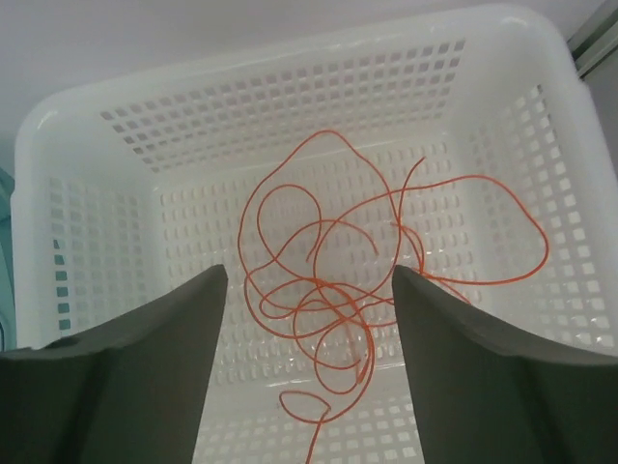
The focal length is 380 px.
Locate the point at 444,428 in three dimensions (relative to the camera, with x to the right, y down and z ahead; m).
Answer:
(0.033, 0.051, 0.098)

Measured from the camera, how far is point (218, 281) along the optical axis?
0.144 meters

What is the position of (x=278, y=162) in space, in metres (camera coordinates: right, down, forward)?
(-0.034, -0.063, 0.351)

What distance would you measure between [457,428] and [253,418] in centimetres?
26.9

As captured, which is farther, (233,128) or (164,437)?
(233,128)

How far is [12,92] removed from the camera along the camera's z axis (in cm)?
25.4

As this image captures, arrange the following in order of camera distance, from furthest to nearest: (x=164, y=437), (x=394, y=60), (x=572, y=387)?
(x=394, y=60) > (x=164, y=437) > (x=572, y=387)

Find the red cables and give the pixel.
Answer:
(328, 290)

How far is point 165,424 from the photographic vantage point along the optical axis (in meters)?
0.093

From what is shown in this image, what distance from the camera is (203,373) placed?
0.125m

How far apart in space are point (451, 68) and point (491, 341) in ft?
0.872

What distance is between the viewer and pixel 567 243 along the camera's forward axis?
0.244 metres

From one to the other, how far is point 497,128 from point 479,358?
0.845 feet

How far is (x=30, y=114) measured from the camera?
0.261m

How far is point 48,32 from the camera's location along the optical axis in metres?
0.218

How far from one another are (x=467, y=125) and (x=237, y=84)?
18.7cm

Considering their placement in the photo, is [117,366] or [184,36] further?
[184,36]

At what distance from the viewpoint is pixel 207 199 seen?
1.148ft
